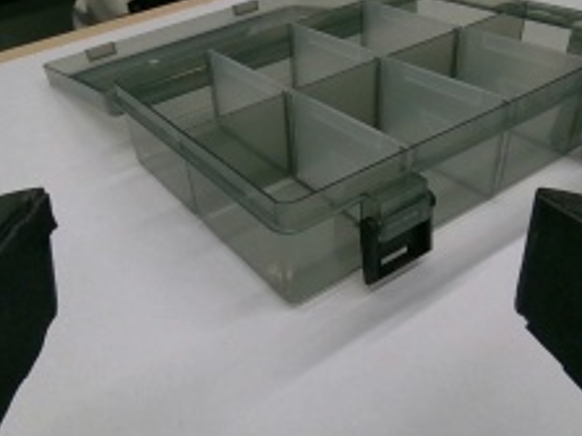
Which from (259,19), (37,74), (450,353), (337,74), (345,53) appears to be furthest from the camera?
(259,19)

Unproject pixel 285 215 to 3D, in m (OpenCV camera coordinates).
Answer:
(-0.002, -0.001, 0.158)

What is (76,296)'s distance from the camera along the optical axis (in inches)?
7.56

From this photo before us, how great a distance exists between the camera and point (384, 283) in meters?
0.19

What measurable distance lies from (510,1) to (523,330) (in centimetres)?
19.2

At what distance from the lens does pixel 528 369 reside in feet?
0.53

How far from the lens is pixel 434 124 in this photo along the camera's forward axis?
22.7 cm

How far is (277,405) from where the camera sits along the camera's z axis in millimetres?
153

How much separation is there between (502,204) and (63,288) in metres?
0.17

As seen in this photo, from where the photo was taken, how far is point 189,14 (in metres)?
0.46

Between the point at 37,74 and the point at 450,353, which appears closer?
the point at 450,353

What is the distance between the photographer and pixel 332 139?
209 millimetres

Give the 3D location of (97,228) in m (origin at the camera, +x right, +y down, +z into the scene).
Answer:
(-0.078, 0.004, 0.223)

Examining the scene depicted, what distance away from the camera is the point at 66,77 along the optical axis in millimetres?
327

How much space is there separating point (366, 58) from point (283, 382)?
14.9 cm

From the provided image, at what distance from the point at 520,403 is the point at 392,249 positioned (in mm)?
56

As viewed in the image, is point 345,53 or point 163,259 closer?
point 163,259

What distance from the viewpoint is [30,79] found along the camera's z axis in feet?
1.18

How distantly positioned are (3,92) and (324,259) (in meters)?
0.27

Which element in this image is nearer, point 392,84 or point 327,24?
point 392,84

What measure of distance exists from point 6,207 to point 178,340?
0.314ft

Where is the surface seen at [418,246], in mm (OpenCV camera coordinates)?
(41, 9, 188)

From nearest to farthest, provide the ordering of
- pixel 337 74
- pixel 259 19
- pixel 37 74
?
pixel 337 74 → pixel 37 74 → pixel 259 19
